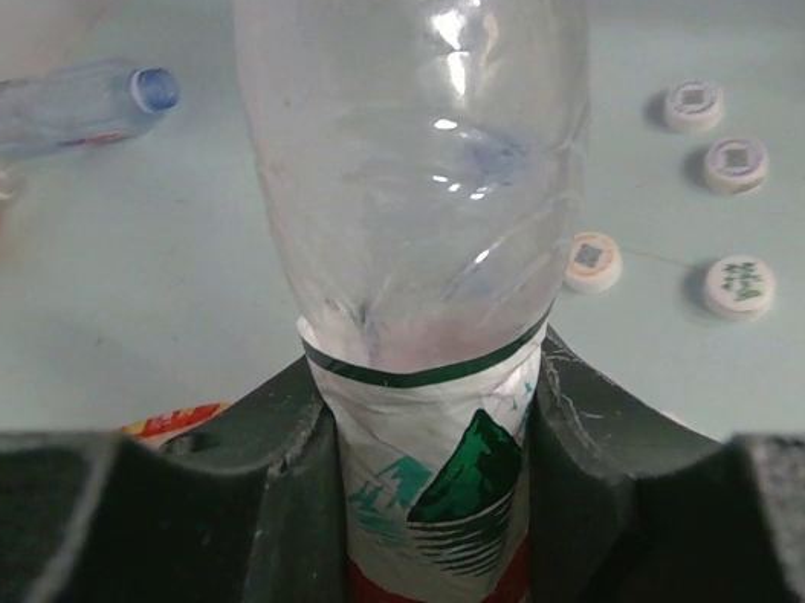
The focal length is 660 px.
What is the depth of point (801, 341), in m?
0.290
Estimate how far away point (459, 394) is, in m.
0.084
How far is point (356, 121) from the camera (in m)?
0.080
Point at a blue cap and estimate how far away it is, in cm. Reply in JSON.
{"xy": [153, 84], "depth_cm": 47.1}
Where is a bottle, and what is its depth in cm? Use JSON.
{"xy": [89, 106], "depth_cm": 47.1}
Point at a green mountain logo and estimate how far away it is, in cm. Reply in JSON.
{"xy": [459, 518], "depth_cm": 9.1}
